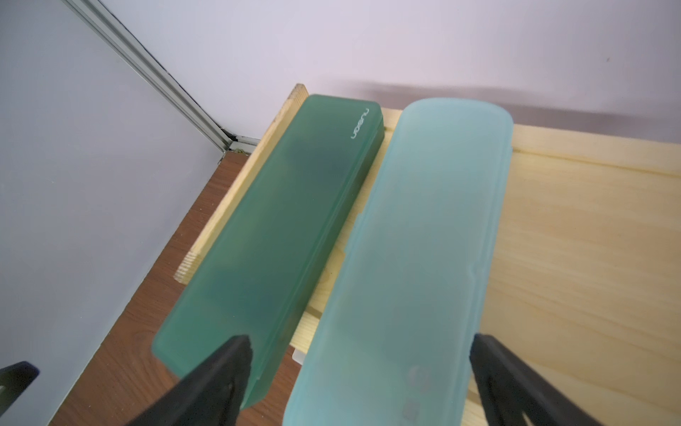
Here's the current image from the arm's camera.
Measure how far the dark green case located at 249,290 is from the gripper's fingertips.
=> around 75 mm
Measure how far the teal case located at 386,370 is from the gripper's fingertips.
=> around 31 mm
